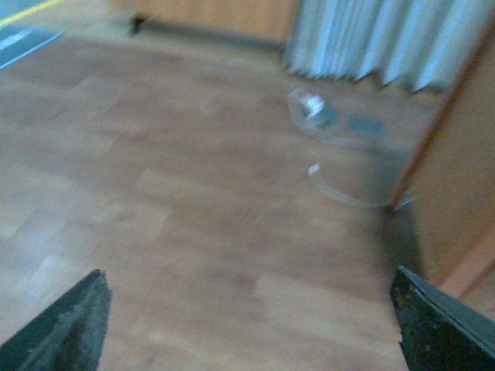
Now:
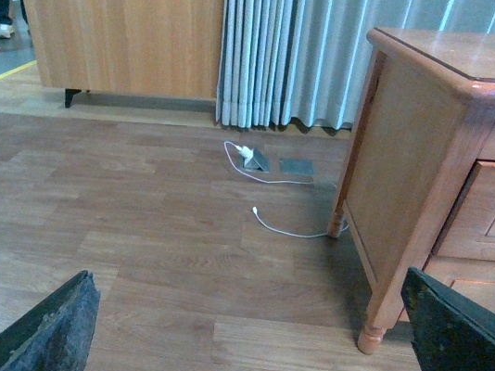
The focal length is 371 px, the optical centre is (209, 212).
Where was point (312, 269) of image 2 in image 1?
[364, 240]
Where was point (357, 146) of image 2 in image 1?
[442, 117]
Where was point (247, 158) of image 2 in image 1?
[312, 111]
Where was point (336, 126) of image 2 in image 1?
[418, 86]
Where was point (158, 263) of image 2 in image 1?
[209, 211]
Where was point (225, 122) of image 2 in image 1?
[295, 68]
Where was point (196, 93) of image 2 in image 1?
[269, 31]
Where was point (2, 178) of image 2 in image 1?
[67, 104]
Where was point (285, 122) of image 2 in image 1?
[361, 75]
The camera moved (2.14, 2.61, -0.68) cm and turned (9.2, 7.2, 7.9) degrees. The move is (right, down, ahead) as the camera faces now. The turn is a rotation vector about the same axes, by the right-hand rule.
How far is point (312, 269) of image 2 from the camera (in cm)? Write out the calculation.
Match in image 1: (364, 240)
Lens distortion: small
Corrected for the turn = (364, 240) rotated by (-9.2, -7.2, -7.9) degrees = (321, 280)
Shift in y = 280 − 269 = 11 px
Pixels from centre = 280 − 212 = 68 px
Depth = (focal length × move down − pixels from centre × move ahead) ÷ shift = (371 × 2.61 − 68 × (-0.68)) ÷ 11 = (968.31 − (-46.24)) ÷ 11 = 1014.55 ÷ 11 = 92.2 cm
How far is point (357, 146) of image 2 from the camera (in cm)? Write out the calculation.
Match in image 1: (442, 117)
Lens distortion: small
Corrected for the turn = (442, 117) rotated by (-9.2, -7.2, -7.9) degrees = (366, 157)
Shift in y = 157 − 146 = 11 px
Pixels from centre = 157 − 212 = -55 px
Depth = (focal length × move down − pixels from centre × move ahead) ÷ shift = (371 × 2.61 − (-55) × (-0.68)) ÷ 11 = (968.31 − 37.4) ÷ 11 = 930.91 ÷ 11 = 84.6 cm
